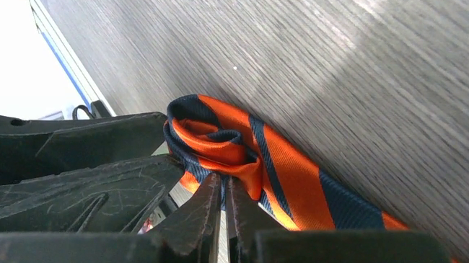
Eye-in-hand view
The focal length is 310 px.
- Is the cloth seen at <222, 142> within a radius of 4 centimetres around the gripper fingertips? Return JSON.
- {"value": true}
